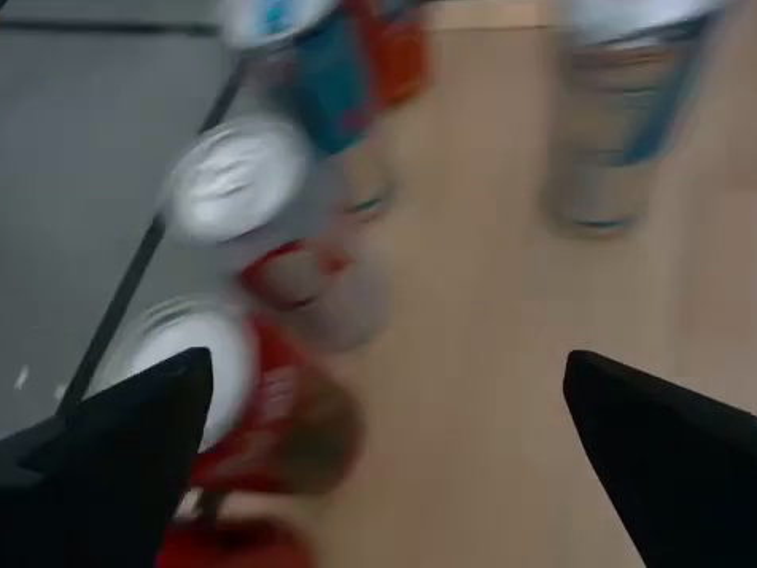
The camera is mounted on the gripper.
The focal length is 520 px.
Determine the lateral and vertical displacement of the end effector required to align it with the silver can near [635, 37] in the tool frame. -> Shift it 3.0 inches right and 2.9 inches up.
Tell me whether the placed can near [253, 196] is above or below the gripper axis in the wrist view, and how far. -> 0.9 inches up.
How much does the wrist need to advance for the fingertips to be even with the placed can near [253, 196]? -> I'd say 3.1 inches.
